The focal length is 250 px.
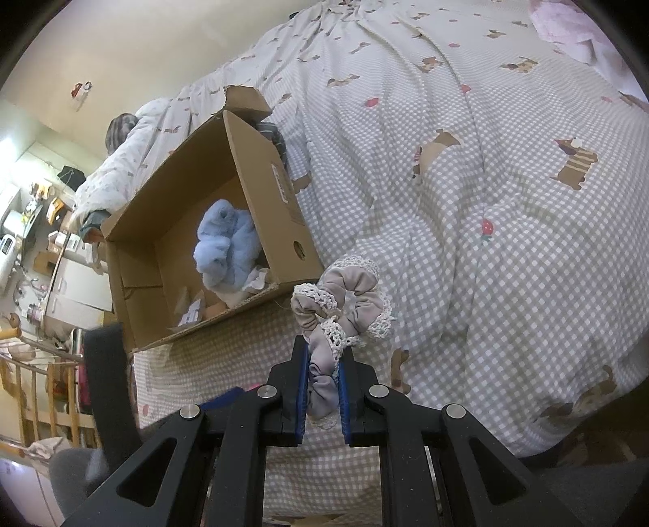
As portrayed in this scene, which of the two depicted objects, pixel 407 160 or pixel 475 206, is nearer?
pixel 475 206

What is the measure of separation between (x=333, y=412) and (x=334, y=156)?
0.925 ft

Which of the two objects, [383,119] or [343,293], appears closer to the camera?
[343,293]

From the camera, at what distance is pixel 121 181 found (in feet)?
1.890

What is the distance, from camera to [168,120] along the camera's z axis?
2.298 ft

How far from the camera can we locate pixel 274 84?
49.2 centimetres

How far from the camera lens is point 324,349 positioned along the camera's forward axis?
104 millimetres

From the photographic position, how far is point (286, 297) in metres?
0.237

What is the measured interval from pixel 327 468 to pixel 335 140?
36.4cm

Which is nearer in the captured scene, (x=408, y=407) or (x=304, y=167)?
(x=408, y=407)

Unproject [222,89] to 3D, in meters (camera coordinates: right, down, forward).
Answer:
(-0.397, -0.757, 0.711)

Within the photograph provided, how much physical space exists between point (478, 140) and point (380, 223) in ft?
0.458

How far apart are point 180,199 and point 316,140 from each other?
0.204 m

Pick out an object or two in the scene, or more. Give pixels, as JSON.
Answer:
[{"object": "limp lace-trimmed scrunchie", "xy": [345, 300]}]

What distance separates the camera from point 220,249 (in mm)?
225

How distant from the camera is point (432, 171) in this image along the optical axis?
18.9cm

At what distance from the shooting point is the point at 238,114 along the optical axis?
0.222m

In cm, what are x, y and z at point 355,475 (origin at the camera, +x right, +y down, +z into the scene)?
(2.7, 15.7, 15.6)
